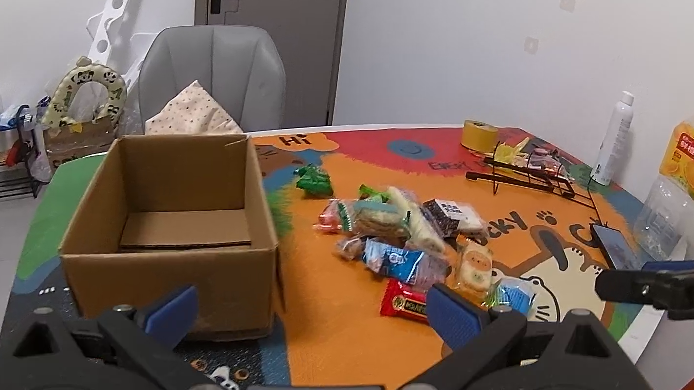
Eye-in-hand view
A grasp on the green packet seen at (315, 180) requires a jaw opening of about 0.046 m.
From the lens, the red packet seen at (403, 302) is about 0.308 m away.
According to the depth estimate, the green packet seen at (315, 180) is 0.471 m from the camera.
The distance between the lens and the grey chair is 1.100 m.
